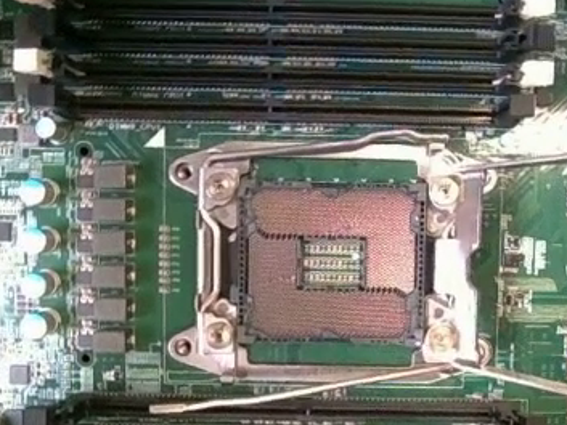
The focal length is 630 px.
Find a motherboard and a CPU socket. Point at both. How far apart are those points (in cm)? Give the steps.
Motherboard: pixel (204, 236), depth ~ 19.8 cm
CPU socket: pixel (336, 246), depth ~ 19.9 cm
Difference in the image plane ~ 4.1 cm
Depth difference = 19.9 - 19.8 = 0.1 cm
Distance = sqrt(difference in the image plane**2 + depth difference**2) = sqrt(4.1**2 + 0.1**2) = 4.1 cm
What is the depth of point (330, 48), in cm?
19.4
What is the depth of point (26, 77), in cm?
19.2
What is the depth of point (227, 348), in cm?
19.7
